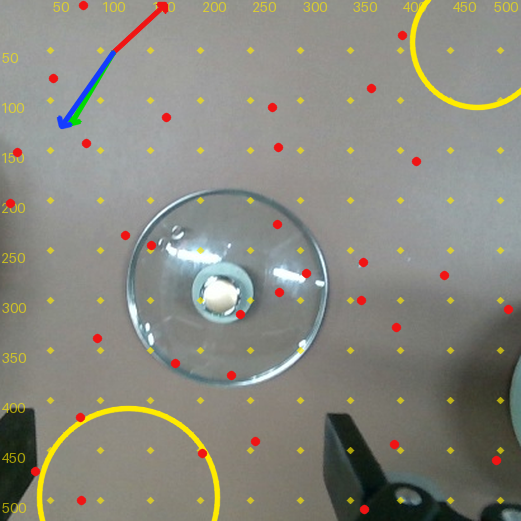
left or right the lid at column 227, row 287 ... right
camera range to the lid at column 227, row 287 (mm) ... 544
